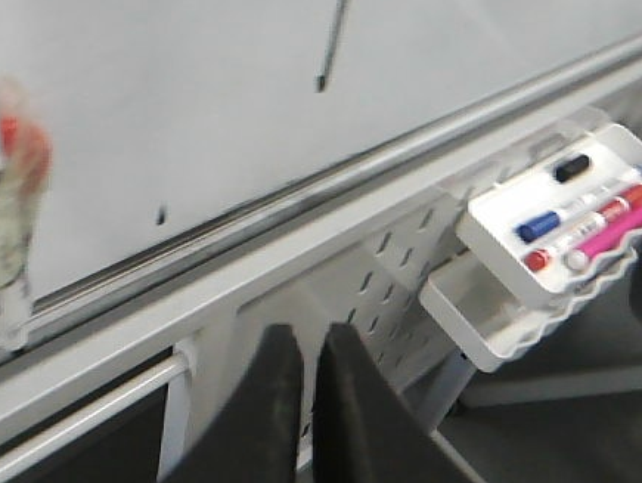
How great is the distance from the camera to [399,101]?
0.313 meters

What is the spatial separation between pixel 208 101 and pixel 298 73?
0.038 m

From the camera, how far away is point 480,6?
0.981 ft

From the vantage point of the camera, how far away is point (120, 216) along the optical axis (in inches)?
9.50

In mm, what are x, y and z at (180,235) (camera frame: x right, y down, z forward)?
(-53, -2, 274)

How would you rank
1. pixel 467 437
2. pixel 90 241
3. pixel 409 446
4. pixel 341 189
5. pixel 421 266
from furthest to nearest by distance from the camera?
pixel 467 437
pixel 421 266
pixel 341 189
pixel 90 241
pixel 409 446

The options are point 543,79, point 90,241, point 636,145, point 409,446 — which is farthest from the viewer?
point 636,145

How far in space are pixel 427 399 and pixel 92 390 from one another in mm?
795

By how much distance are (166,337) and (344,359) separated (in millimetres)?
227

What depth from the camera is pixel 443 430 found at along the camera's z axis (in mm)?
1206

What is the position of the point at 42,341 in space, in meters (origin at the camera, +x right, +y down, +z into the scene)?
(-0.101, 0.036, 0.269)

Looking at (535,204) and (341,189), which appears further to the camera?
(535,204)

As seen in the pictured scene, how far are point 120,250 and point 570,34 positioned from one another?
27.1 centimetres

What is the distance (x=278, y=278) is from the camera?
352 millimetres

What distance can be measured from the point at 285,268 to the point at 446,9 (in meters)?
0.141

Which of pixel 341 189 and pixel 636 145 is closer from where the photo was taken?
pixel 341 189

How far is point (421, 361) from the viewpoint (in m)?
0.793

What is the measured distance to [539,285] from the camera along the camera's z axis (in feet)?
1.600

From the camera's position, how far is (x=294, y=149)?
0.934ft

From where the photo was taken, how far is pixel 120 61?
0.628 feet

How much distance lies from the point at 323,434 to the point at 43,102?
126 millimetres

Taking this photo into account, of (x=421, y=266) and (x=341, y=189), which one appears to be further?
(x=421, y=266)

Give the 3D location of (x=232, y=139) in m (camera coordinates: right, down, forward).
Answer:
(-0.031, -0.036, 0.252)
